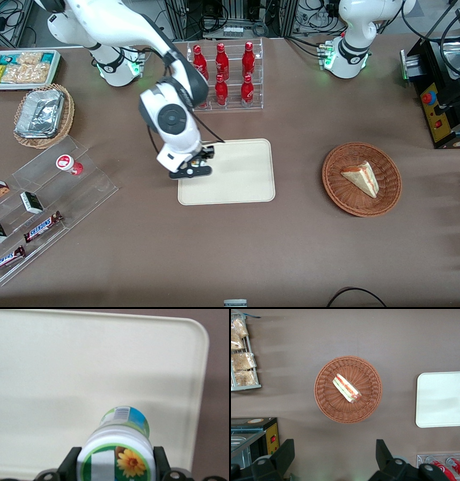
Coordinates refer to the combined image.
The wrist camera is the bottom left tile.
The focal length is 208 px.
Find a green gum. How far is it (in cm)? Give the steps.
Position in the image: (116, 466)
Edge pixels: (76, 459), (154, 459)
Span in pixels = 154 − 76 = 78 px
Actual span ≈ 5.0 cm
Depth = focal length × actual span / span in pixels = 208 × 5.0 / 78 = 13.3 cm
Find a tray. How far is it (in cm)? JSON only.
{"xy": [37, 377], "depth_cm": 31.2}
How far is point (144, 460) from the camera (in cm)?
13.1
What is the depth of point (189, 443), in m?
0.330
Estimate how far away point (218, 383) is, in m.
0.312
